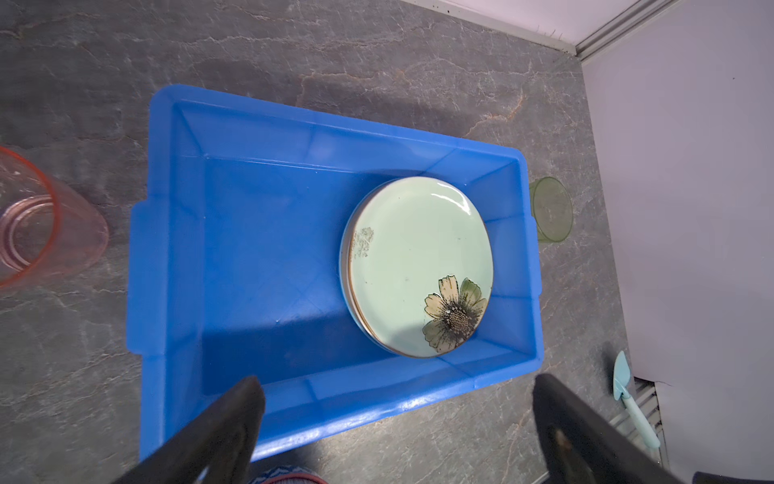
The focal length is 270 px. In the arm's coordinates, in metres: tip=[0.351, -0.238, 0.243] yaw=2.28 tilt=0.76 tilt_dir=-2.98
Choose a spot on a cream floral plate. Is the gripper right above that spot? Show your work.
Cream floral plate: pixel (415, 257)
Spot straight below the gripper: (296, 323)
Gap right in the image ≈ 0.130 m
Gap up in the image ≈ 0.067 m
Image right, in the arm's axes = (cos(yaw), sin(yaw)) = (cos(2.28), sin(2.28)) = (-0.651, 0.759)
Image up, in the arm's axes = (-sin(yaw), cos(yaw)) = (-0.759, -0.651)
Move = gap right · image right + gap up · image up = 0.130 · (-0.651, 0.759) + 0.067 · (-0.759, -0.651) = (-0.135, 0.055) m
Goal = tip + move = (0.351, -0.238) + (-0.135, 0.055) = (0.216, -0.183) m
Length of the move = √((-0.135)² + 0.055²) = 0.146 m
Lined up (within 0.02 m)? 0.146 ≥ 0.02, so no
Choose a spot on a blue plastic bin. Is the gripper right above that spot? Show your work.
Blue plastic bin: pixel (262, 174)
Spot straight below the gripper: (296, 323)
Gap right in the image ≈ -0.042 m
Gap up in the image ≈ 0.147 m
Image right, in the arm's axes = (cos(yaw), sin(yaw)) = (cos(2.28), sin(2.28)) = (-0.651, 0.759)
Image up, in the arm's axes = (-sin(yaw), cos(yaw)) = (-0.759, -0.651)
Move = gap right · image right + gap up · image up = -0.042 · (-0.651, 0.759) + 0.147 · (-0.759, -0.651) = (-0.084, -0.128) m
Goal = tip + move = (0.351, -0.238) + (-0.084, -0.128) = (0.267, -0.366) m
Length of the move = √((-0.084)² + (-0.128)²) = 0.153 m
Lined up (within 0.02 m)? 0.153 ≥ 0.02, so no
